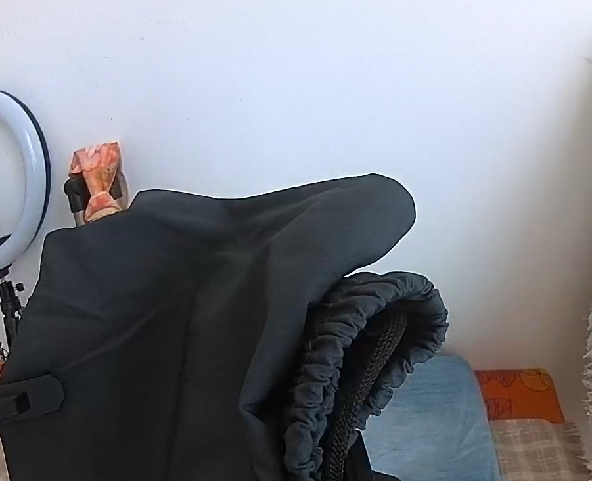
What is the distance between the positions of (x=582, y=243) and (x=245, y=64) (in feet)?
1.281

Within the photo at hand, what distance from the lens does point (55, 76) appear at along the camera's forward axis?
38.9 cm

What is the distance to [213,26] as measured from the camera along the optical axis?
351 mm

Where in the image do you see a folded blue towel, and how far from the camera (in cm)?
(436, 444), 31.9 cm

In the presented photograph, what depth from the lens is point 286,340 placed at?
10.1 cm

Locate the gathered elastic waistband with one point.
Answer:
(364, 352)

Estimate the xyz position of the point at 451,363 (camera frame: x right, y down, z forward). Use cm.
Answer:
(17.5, 13.2, 41.6)

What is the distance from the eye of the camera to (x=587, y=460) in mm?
295

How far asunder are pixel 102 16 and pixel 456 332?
0.538 m

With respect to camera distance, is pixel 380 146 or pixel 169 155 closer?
pixel 380 146

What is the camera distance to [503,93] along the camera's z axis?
0.328 metres

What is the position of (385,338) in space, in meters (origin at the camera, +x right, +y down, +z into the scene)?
(0.024, 0.026, 0.104)

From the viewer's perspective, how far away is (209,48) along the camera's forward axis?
0.362 meters

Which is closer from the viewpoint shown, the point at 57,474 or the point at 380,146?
the point at 57,474

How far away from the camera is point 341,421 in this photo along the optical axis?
0.093 meters

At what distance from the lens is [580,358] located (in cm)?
41.7

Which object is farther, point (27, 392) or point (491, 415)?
point (491, 415)

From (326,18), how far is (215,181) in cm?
20.3

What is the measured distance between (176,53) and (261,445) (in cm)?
38.6
